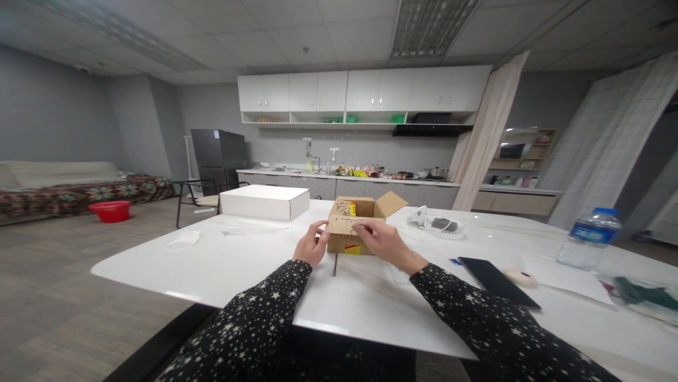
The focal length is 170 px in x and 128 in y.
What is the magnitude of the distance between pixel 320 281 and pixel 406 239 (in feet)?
1.22

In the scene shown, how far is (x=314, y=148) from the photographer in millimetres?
2870

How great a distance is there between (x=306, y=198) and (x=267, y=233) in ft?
1.09

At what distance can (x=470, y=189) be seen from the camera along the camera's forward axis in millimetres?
2040

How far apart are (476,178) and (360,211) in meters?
2.10

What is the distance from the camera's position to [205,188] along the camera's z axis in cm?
280.3

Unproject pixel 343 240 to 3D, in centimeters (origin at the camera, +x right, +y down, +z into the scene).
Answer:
(1.3, 18.1, 48.1)

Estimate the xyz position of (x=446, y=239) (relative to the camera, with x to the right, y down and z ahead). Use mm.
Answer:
(407, 230, 631)

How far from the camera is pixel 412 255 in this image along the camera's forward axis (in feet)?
1.02

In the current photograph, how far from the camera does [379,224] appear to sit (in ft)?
1.01

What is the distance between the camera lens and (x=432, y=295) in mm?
267

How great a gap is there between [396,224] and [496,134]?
199.3 cm

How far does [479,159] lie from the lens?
6.478 feet

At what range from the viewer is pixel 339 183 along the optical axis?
7.923 feet

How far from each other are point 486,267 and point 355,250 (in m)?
0.36

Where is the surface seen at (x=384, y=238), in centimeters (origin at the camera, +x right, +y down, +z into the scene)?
(8.3, 10.7, 30.2)

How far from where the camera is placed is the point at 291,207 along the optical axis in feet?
2.36
